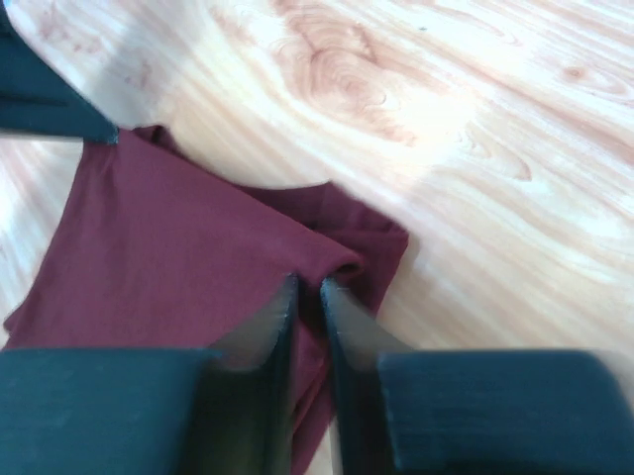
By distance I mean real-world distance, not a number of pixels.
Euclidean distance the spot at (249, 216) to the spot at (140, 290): 9.8 cm
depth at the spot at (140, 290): 25.4 cm
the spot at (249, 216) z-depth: 22.0 cm
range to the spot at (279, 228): 20.7 cm
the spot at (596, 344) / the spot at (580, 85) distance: 11.7 cm
